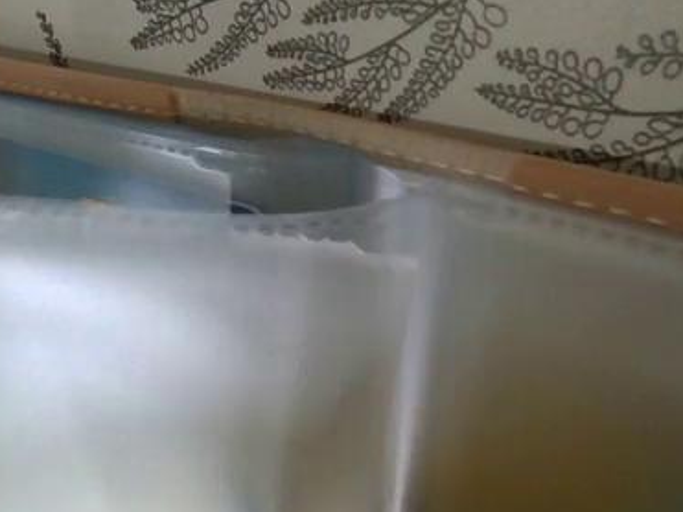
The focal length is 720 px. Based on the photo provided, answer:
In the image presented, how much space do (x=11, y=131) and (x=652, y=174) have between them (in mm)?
90

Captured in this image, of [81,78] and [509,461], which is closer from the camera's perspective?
[509,461]

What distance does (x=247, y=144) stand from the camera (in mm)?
84

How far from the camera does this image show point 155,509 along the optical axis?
0.107 m

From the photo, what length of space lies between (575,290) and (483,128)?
1.8 cm

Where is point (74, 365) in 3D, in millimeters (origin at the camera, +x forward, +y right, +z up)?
(103, -39, -16)

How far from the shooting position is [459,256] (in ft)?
0.248

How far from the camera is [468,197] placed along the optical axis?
7.4 centimetres

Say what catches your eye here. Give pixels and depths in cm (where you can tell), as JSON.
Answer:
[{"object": "blue card", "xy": [87, 172], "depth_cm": 9.9}, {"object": "lifted clear sleeve", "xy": [142, 398]}]

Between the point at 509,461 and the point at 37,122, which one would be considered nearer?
the point at 509,461

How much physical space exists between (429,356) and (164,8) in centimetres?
5.4

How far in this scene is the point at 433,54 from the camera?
0.073 m

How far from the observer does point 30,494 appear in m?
0.121

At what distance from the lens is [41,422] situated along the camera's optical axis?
11.1 cm

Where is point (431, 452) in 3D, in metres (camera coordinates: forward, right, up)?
(0.085, 0.011, -0.023)

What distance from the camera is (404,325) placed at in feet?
0.264
